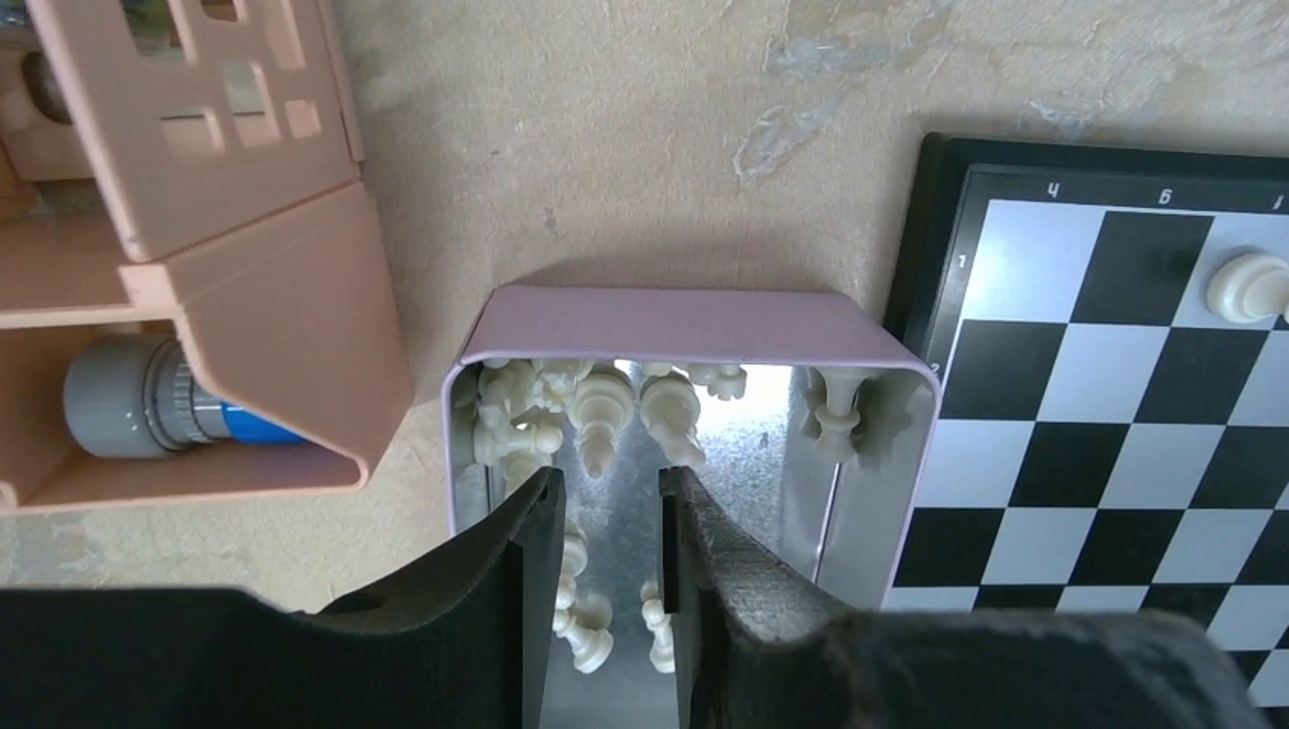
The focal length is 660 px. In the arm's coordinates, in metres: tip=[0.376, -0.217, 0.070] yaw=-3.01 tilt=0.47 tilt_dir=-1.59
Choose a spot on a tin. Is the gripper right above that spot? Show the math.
Tin: pixel (669, 322)
Spot straight below the gripper: (615, 408)
Offset right in the picture ≈ 0.013 m
Offset up in the picture ≈ 0.031 m
Picture right, in the arm's axes = (cos(yaw), sin(yaw)) = (cos(-3.01), sin(-3.01)) = (-0.991, -0.131)
Picture up, in the arm's axes = (-sin(yaw), cos(yaw)) = (0.131, -0.991)
Move = offset right × picture right + offset up × picture up = 0.013 × (-0.991, -0.131) + 0.031 × (0.131, -0.991) = (-0.009, -0.032) m
New position = tip + move = (0.376, -0.217) + (-0.009, -0.032) = (0.367, -0.249) m
Distance to move = √((-0.009)² + (-0.032)²) = 0.033 m
Lined up (within 0.02 m)? 0.033 ≥ 0.02, so no
